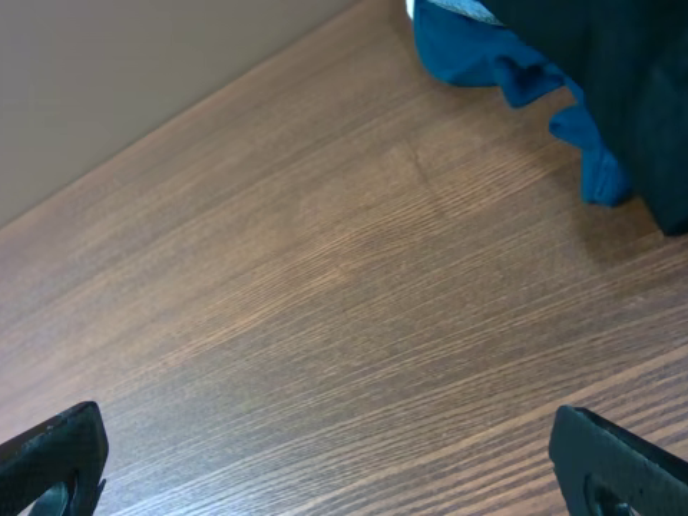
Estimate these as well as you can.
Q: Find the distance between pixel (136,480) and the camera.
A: 0.271 meters.
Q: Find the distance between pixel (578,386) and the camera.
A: 0.199 meters.
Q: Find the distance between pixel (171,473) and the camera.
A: 0.263 meters.
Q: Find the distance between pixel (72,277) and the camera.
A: 0.454 meters.
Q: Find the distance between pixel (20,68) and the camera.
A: 0.503 meters.
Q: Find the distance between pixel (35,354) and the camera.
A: 0.402 meters.
